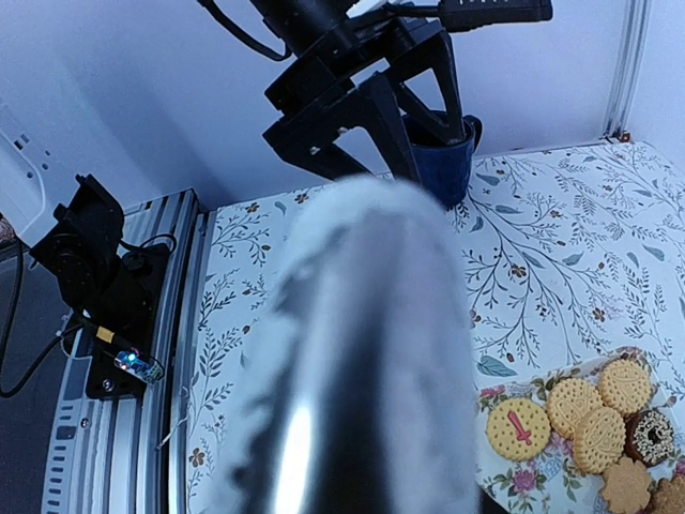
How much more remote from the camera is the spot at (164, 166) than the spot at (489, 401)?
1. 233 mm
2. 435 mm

1

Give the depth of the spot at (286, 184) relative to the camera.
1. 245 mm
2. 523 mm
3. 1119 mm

2

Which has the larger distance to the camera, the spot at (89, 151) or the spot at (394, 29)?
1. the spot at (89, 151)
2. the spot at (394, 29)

1

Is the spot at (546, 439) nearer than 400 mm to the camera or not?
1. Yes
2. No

1

